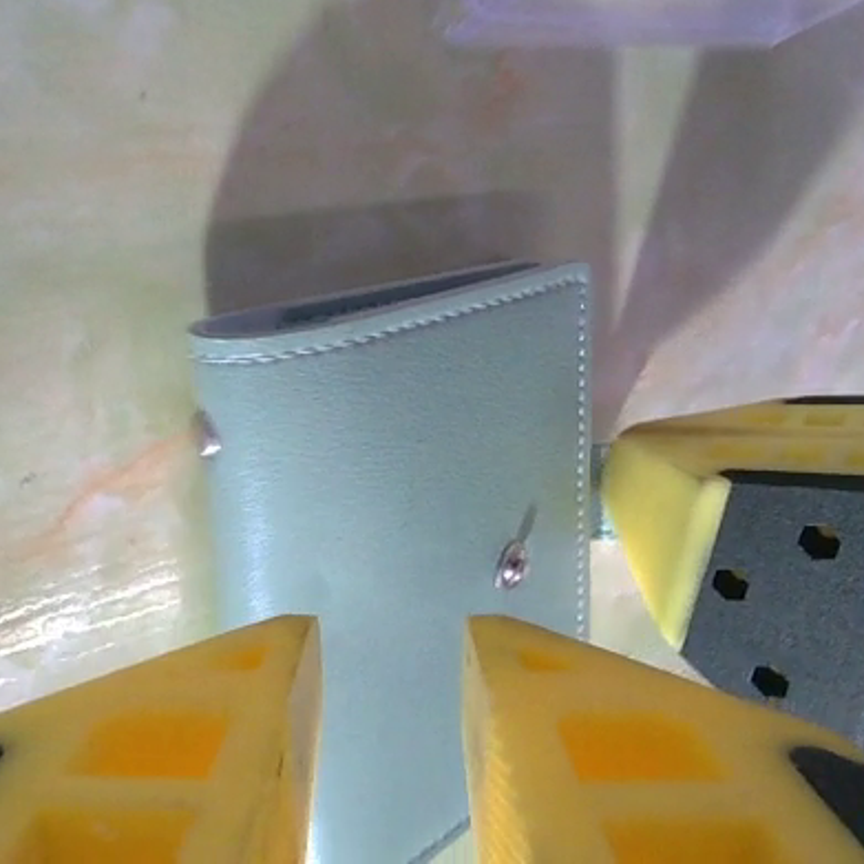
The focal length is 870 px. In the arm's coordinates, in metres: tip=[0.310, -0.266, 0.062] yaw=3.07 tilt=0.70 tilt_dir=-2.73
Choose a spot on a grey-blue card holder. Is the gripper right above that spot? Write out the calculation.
Grey-blue card holder: pixel (403, 445)
Spot straight below the gripper: (222, 486)
Error right in the picture ≈ 0.029 m
Error up in the picture ≈ 0.003 m
Picture right, in the arm's axes = (cos(yaw), sin(yaw)) = (cos(3.07), sin(3.07)) = (-0.997, 0.072)
Picture up, in the arm's axes = (-sin(yaw), cos(yaw)) = (-0.072, -0.997)
Move = error right · picture right + error up · picture up = 0.029 · (-0.997, 0.072) + 0.003 · (-0.072, -0.997) = (-0.029, -0.001) m
Target = tip + move = (0.310, -0.266) + (-0.029, -0.001) = (0.281, -0.267) m
Distance to move = √((-0.029)² + (-0.001)²) = 0.029 m
Lined up (within 0.02 m)? 0.029 ≥ 0.02, so no
